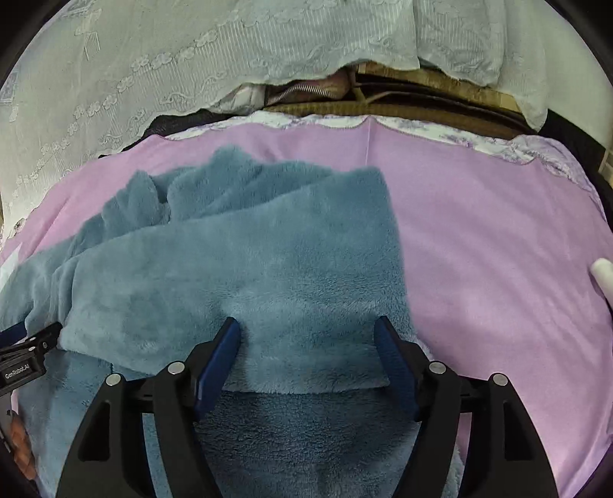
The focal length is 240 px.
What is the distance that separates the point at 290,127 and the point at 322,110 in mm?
167

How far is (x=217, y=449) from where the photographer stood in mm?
72

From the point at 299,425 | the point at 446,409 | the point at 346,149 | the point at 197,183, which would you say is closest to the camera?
the point at 446,409

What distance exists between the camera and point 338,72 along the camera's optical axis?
1.140 feet

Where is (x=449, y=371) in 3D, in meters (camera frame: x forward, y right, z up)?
(0.067, 0.051, -0.040)

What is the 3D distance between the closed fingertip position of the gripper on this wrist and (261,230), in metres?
0.065

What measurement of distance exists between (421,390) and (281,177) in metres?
0.174

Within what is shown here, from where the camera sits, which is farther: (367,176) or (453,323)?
(367,176)

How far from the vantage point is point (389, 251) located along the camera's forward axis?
0.416 feet

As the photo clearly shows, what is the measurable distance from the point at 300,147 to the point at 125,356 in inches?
9.28

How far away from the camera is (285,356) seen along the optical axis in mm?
99

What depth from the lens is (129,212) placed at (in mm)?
181

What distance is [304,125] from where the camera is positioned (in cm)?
25.9

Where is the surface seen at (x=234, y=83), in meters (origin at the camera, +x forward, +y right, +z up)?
(0.347, -0.144, 0.345)

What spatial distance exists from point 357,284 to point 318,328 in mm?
30

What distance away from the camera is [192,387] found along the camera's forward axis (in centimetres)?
6.3

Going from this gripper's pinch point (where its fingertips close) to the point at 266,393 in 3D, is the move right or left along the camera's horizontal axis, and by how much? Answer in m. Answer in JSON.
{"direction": "left", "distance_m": 0.019}

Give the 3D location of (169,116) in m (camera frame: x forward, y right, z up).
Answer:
(0.386, -0.311, 0.324)

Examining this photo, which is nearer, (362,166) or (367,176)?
(367,176)

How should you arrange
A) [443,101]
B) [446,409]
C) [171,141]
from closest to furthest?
[446,409] < [171,141] < [443,101]

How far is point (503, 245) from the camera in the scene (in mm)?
148

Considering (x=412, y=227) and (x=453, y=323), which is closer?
(x=453, y=323)

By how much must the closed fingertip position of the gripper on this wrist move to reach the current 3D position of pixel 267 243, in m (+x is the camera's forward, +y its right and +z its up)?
(0.008, -0.025, 0.047)

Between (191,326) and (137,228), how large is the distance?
13.2 cm

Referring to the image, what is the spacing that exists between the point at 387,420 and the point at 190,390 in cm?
8.1

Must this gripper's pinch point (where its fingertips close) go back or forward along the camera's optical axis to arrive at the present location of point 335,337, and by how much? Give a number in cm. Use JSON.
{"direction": "back", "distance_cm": 2.6}

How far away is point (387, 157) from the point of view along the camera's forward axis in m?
0.208
